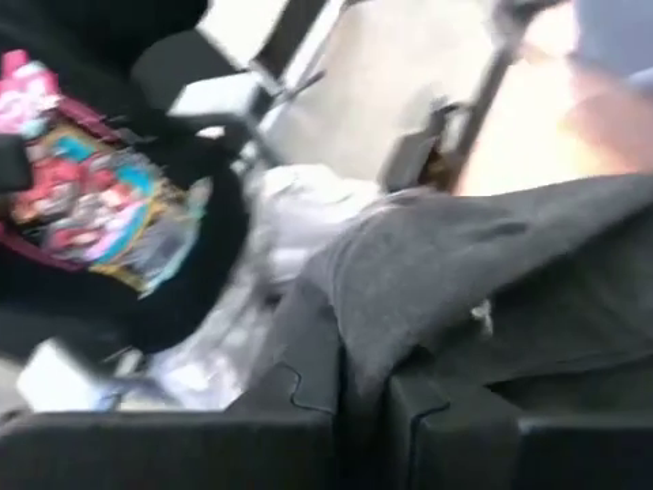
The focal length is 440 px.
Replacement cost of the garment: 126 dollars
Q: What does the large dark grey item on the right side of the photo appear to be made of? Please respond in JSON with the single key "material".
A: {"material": "fabric"}
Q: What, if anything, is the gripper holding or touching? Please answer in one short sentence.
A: The gripper is holding a piece of dark grey cloth.
Q: Pixel (591, 276) further away than pixel (542, 158)?
A: No
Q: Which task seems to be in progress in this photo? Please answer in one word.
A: Tidying
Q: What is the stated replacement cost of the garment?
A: 126 dollars
Q: For the log: distance between pixel (608, 222) and the spot at (93, 191)? I need it in centimeters.
A: 60.2 cm
Q: Quick one: how much further out is the spot at (93, 191) than pixel (608, 222)? I need it in centimeters.
A: 46.9 cm
